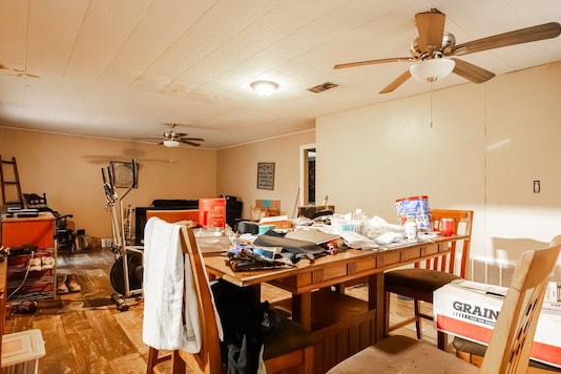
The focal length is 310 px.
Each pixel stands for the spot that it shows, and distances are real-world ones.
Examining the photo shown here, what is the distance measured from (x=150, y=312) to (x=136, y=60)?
7.64ft

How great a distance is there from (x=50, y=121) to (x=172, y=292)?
5.60 m

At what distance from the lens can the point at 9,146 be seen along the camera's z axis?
19.4ft

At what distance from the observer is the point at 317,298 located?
6.52 ft

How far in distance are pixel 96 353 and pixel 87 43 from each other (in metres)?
2.35

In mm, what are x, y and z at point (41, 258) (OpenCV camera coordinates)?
(-2433, 733, 3164)

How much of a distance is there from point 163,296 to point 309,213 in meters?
2.00

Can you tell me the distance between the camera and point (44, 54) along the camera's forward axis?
2644 mm

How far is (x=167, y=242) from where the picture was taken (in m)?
1.20

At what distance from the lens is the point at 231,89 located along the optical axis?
3.53 metres

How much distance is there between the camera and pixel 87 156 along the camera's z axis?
21.8 ft

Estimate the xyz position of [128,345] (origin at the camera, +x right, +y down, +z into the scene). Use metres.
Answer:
(-1.17, 1.22, 2.38)

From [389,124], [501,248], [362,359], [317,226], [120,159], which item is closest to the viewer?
[362,359]

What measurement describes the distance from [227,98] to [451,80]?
8.18 feet

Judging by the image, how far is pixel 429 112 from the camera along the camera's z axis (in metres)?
3.59

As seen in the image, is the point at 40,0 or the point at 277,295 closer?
the point at 40,0

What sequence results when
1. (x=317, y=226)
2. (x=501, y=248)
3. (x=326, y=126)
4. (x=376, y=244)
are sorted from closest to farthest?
(x=376, y=244) → (x=317, y=226) → (x=501, y=248) → (x=326, y=126)

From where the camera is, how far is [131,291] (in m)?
3.23

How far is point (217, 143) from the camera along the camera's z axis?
7458 mm

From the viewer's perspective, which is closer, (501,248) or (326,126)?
(501,248)

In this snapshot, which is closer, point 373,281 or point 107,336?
point 373,281

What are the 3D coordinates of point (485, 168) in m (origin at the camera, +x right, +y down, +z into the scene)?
(2.08, -0.19, 3.16)

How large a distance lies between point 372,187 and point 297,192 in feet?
6.51
